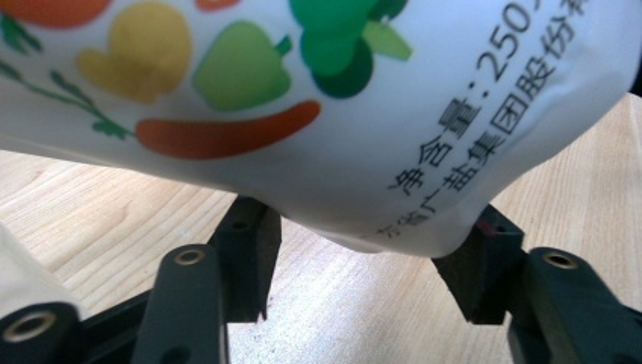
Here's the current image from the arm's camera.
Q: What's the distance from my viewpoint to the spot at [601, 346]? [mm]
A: The spot at [601, 346] sits about 45 mm away.
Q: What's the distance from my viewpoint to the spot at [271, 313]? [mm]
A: The spot at [271, 313] sits about 145 mm away.
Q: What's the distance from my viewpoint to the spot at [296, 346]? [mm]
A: The spot at [296, 346] sits about 133 mm away.
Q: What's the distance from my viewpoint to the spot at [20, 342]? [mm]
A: The spot at [20, 342] sits about 50 mm away.
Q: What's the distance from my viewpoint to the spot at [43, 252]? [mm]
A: The spot at [43, 252] sits about 181 mm away.
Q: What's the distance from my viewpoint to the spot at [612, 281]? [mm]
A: The spot at [612, 281] sits about 148 mm away.
